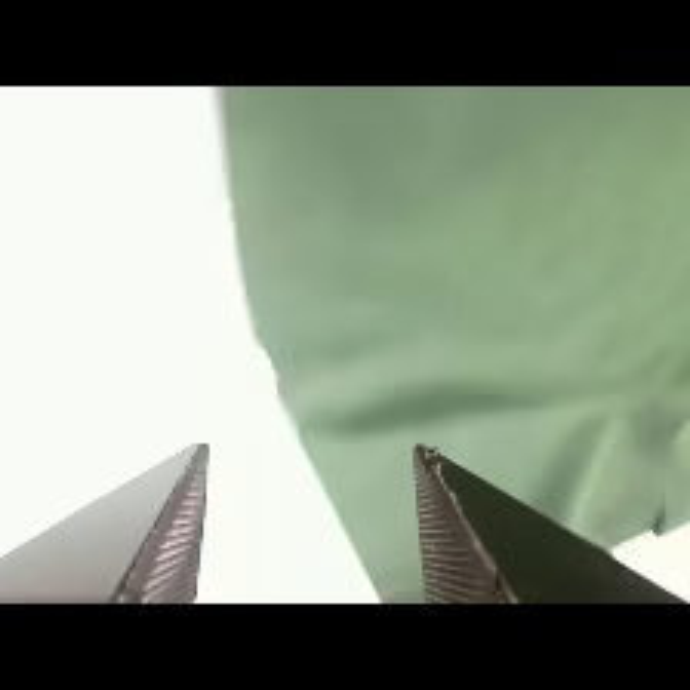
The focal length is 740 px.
Checking the spot at pixel (x=414, y=405) against the spot at pixel (x=50, y=374), the farther from the camera turns out to be the spot at pixel (x=414, y=405).
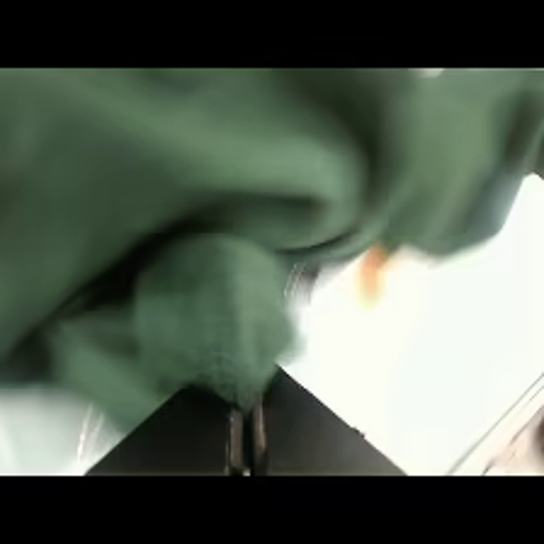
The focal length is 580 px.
Checking the spot at pixel (x=370, y=348) against the spot at pixel (x=460, y=375), the farther from the camera turns out to be the spot at pixel (x=460, y=375).
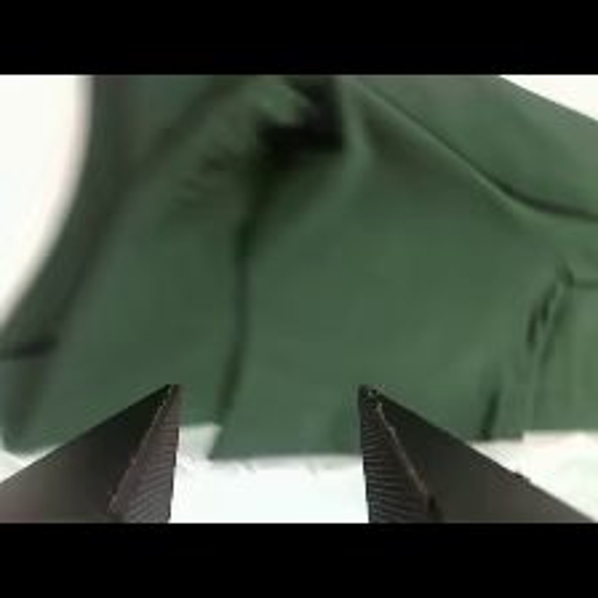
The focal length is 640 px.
Checking the spot at pixel (x=303, y=343) against the spot at pixel (x=25, y=372), the farther from the camera turns out to be the spot at pixel (x=303, y=343).
